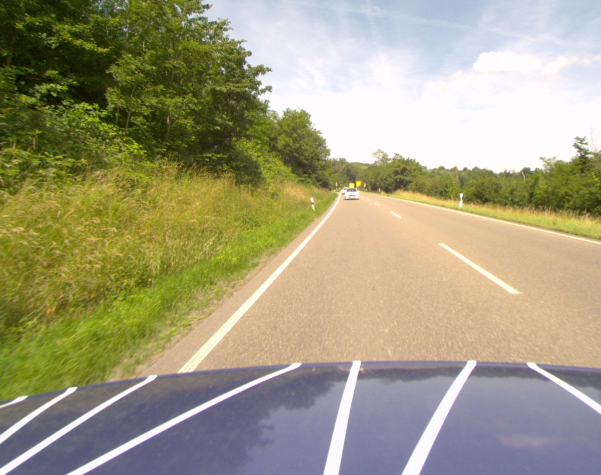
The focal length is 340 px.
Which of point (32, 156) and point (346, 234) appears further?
point (346, 234)

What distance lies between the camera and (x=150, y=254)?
740 cm

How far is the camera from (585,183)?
79.5 feet

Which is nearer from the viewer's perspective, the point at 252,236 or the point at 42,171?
the point at 42,171

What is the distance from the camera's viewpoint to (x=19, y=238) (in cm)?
571

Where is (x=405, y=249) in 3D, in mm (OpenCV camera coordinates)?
(2882, 315, 8988)

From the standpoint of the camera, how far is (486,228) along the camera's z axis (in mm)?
12409

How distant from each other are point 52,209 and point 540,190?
37080 mm

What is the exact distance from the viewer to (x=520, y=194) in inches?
1192

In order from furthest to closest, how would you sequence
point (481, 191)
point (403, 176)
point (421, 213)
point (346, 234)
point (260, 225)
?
point (403, 176) > point (481, 191) > point (421, 213) > point (260, 225) > point (346, 234)

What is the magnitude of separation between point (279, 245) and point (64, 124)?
21.3 ft

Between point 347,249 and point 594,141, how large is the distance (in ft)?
77.8

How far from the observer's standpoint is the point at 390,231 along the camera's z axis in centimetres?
1260

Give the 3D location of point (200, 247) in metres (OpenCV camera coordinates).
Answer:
(-2.08, 0.18, 8.08)

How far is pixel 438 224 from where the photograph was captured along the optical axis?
14.2 metres

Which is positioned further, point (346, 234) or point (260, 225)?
point (260, 225)

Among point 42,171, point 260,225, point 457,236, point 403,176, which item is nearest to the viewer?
point 42,171

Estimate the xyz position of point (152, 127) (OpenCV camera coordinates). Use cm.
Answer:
(-592, -461, 1475)

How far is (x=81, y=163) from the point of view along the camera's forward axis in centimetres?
859

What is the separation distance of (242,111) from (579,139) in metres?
29.1

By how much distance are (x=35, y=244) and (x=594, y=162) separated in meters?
34.6

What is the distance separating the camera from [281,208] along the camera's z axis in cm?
2085

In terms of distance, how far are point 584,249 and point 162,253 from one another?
32.3 ft
